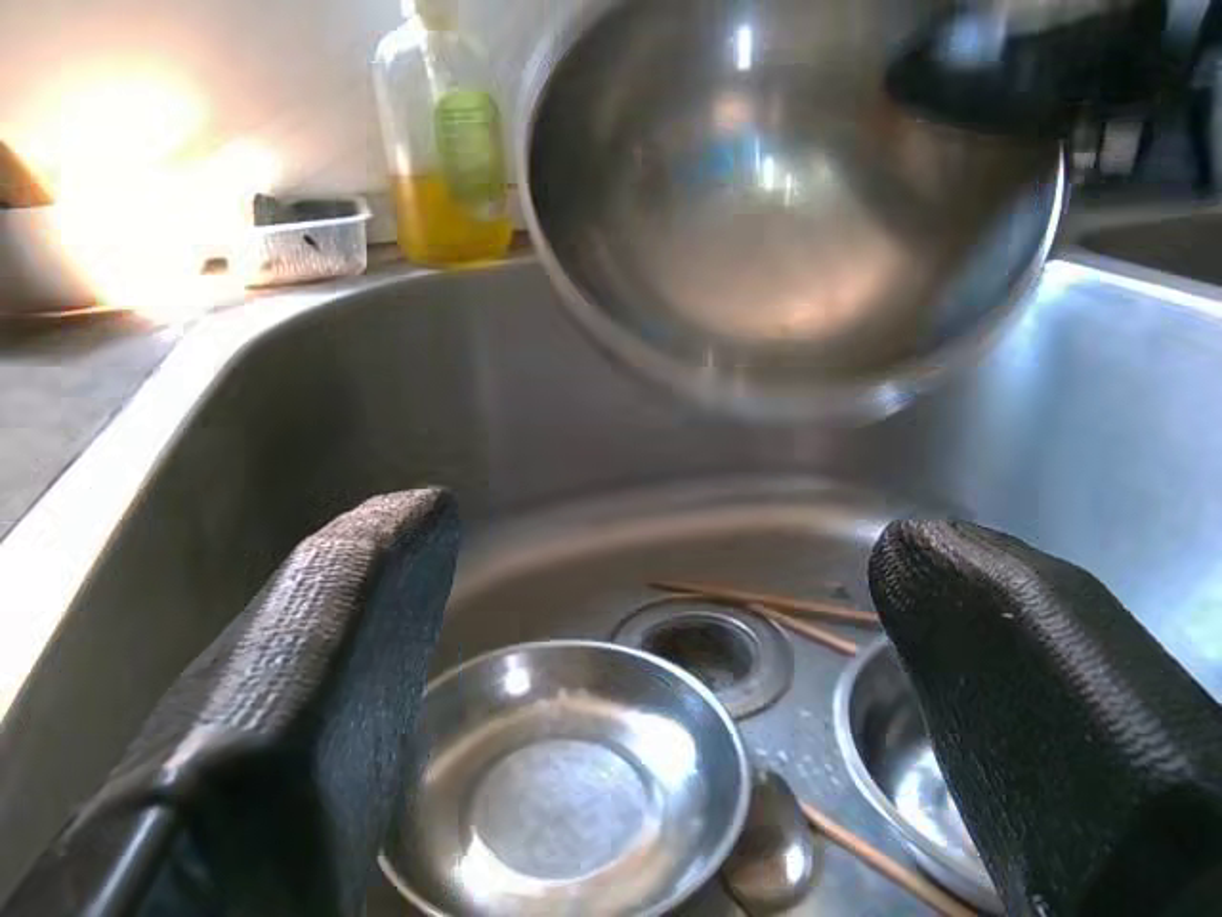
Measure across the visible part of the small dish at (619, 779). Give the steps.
Real size ≈ 14.8 cm
Edge pixels: (421, 779), (749, 779)
Size in the image = 749 − 421 = 328 px
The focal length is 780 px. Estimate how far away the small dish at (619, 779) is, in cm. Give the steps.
Distance from the camera = focal length × real size / size in the image = 780 × 14.8 / 328 = 35.2 cm
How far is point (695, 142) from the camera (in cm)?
24.1
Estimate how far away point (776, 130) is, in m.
0.24
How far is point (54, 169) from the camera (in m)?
0.46
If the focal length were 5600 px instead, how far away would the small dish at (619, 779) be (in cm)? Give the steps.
Distance from the camera = focal length × real size / size in the image = 5600 × 14.8 / 328 = 252.7 cm
